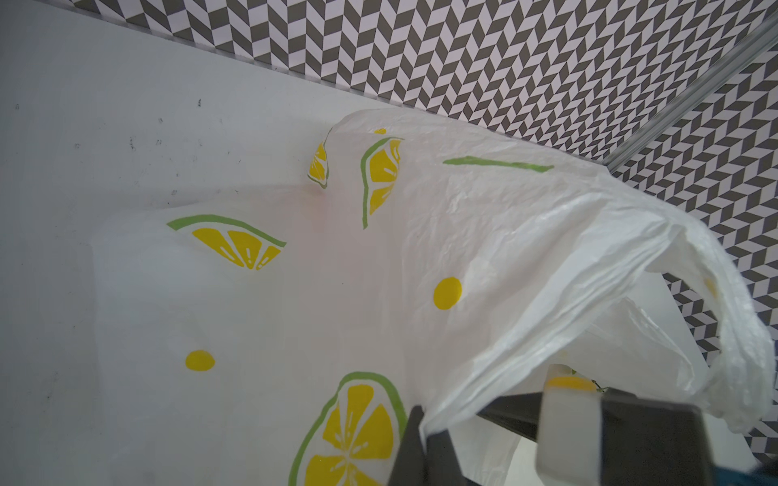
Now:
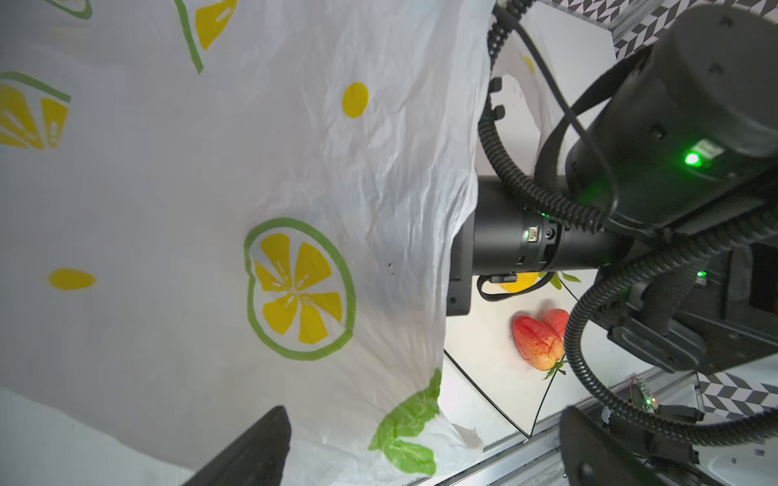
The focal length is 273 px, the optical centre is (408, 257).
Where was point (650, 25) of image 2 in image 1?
[640, 161]
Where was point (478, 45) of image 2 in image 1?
moved
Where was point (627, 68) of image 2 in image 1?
moved
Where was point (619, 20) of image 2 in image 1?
[611, 157]
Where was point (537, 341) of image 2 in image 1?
out of view
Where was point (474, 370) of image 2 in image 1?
out of view
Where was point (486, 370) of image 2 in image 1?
out of view
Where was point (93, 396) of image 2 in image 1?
out of view
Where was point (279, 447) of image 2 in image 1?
on the gripper
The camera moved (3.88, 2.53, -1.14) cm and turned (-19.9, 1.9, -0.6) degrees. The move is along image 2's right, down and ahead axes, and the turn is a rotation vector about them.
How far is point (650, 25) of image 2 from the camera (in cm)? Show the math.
Same point in image 1: (640, 161)
Lens distortion: small, but non-square pixels can throw off triangulation
Depth by eye ~ 65.9 cm
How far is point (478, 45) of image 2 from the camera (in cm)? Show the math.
Same point in image 1: it moved, so can't triangulate
Depth by eye ~ 9.3 cm
